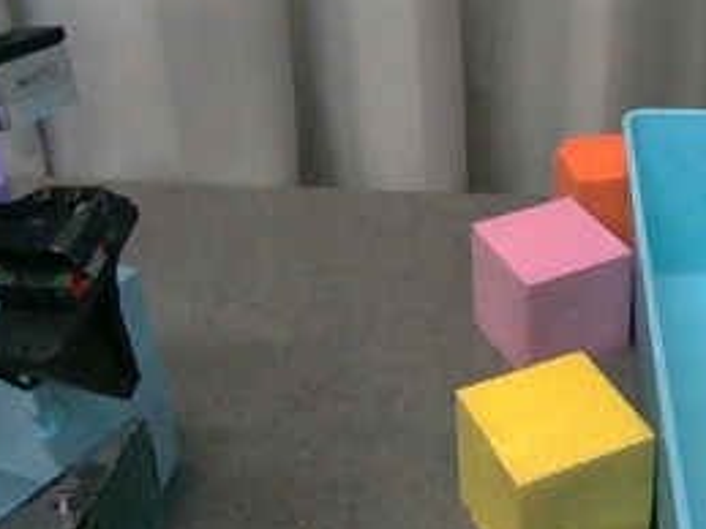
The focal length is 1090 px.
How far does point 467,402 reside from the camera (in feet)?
1.409

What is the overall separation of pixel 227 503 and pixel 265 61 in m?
0.312

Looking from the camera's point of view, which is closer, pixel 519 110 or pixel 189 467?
pixel 189 467

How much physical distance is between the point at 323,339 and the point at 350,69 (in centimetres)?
20.7

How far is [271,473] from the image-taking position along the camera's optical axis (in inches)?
19.72

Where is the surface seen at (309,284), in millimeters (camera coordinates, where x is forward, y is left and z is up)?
(627, 23, -11)

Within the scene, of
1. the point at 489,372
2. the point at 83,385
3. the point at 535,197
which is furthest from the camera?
the point at 535,197

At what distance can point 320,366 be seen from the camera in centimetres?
56.3

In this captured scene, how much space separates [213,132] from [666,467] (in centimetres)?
42.8

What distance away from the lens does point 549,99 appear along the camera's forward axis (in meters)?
0.707

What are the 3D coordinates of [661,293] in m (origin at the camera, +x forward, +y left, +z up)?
(0.590, -0.171, -0.016)

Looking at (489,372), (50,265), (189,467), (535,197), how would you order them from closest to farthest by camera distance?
(50,265)
(189,467)
(489,372)
(535,197)

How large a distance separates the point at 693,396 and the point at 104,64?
42.4cm

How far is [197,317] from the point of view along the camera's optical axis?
0.607m

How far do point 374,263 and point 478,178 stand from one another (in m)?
0.149

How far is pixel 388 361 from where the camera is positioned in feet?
1.847

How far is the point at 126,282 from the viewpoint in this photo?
1.432ft

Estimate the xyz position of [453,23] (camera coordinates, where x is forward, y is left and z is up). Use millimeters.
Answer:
(662, -63, 149)

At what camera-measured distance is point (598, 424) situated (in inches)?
16.32

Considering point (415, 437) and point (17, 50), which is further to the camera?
point (415, 437)

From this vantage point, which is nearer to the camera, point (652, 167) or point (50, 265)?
point (50, 265)

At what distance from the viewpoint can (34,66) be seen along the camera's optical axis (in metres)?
0.382

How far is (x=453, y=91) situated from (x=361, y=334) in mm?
190
